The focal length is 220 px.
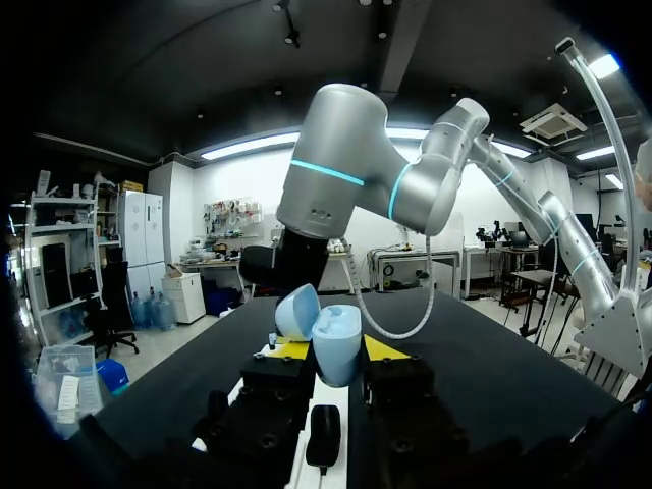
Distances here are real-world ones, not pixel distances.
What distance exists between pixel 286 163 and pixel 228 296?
2.211 meters

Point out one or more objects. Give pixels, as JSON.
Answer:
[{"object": "case", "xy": [337, 346]}]

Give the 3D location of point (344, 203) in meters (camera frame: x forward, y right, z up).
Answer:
(0.242, 0.004, 0.061)

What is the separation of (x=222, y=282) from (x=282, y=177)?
192.6 cm

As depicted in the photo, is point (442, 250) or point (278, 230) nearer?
point (442, 250)

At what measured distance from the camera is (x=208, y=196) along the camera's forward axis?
3.180 metres

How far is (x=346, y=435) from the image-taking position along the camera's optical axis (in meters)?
0.168

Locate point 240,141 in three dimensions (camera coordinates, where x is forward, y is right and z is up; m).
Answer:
(2.738, -1.560, 1.799)

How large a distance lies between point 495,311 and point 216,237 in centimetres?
426.0

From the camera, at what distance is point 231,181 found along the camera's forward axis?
124.66 inches

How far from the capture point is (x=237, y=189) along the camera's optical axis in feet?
10.392

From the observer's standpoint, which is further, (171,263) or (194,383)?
(171,263)

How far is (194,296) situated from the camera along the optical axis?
2273 millimetres

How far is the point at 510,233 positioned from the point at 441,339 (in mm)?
2654

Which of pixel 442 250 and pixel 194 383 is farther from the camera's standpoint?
pixel 442 250

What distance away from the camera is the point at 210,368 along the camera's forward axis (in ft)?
0.933

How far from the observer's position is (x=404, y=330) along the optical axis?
42.8cm

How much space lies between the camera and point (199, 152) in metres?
2.760
